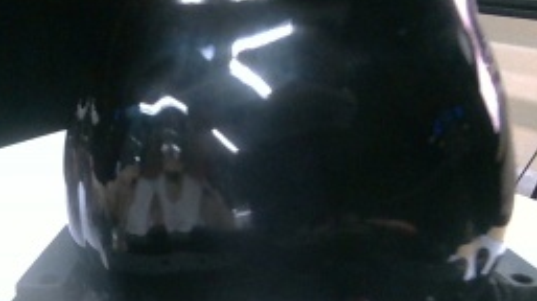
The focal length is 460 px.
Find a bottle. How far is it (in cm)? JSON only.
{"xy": [291, 168], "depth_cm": 4.8}
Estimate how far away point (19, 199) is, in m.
0.394
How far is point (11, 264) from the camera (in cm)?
31.8
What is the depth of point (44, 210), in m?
0.380
